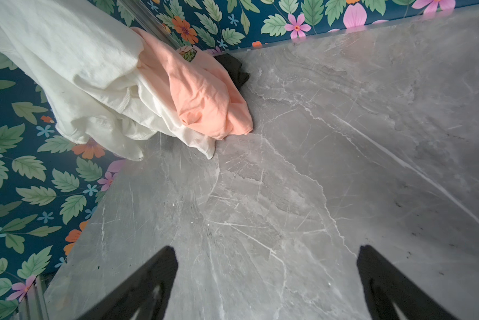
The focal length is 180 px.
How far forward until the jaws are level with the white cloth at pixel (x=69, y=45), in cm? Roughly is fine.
I'd say 21 centimetres.
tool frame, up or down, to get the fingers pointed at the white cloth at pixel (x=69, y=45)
The gripper should go up.
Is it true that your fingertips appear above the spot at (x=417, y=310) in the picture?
Yes.
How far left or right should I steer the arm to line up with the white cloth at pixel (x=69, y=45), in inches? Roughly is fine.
It's 10 inches to the left.
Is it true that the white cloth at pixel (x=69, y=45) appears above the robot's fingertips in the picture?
Yes.
